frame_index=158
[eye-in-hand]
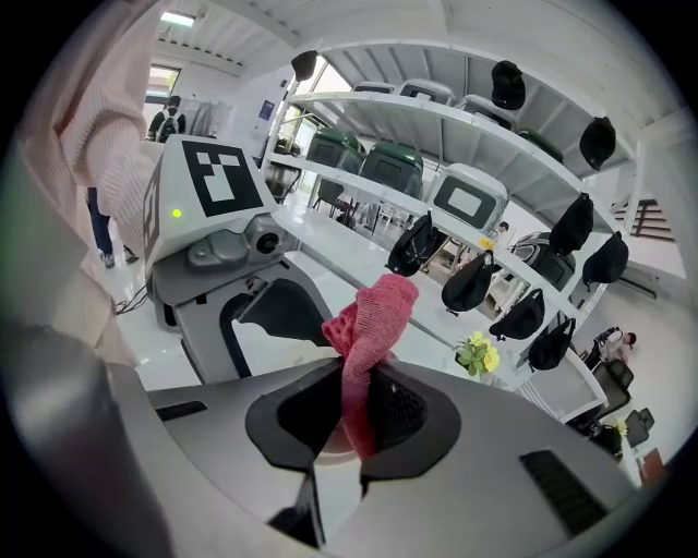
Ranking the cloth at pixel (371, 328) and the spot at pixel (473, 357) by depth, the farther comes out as the spot at pixel (473, 357).
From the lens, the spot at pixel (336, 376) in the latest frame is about 88 millimetres away.
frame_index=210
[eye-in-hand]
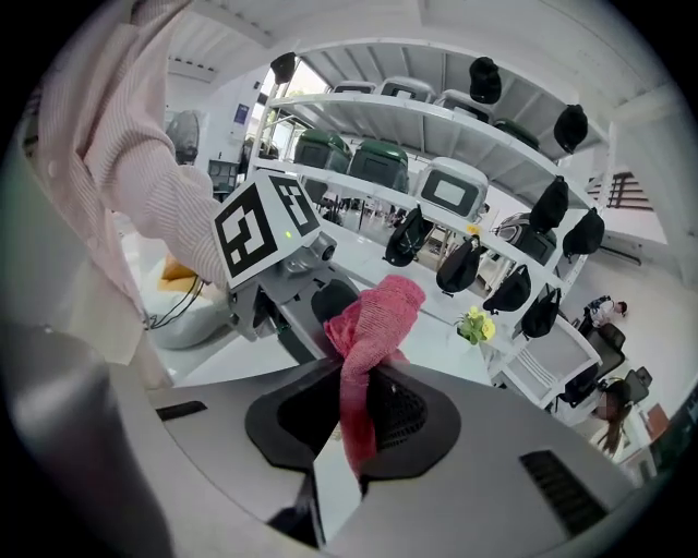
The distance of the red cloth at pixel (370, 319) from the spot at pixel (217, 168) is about 4736 millimetres.
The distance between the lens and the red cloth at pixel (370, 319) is 97 millimetres.
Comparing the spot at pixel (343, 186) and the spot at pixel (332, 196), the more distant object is the spot at pixel (332, 196).
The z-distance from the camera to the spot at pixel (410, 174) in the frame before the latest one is 701 millimetres.
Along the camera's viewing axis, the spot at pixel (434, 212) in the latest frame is 621 millimetres out.
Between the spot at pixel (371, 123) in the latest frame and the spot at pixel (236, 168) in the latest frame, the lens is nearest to the spot at pixel (371, 123) in the latest frame.
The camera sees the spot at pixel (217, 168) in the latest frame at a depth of 2656 millimetres.
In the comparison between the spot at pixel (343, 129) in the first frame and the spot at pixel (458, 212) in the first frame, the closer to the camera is the spot at pixel (458, 212) in the first frame.
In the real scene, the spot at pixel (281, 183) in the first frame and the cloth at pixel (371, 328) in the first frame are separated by 2358 millimetres, point to point.
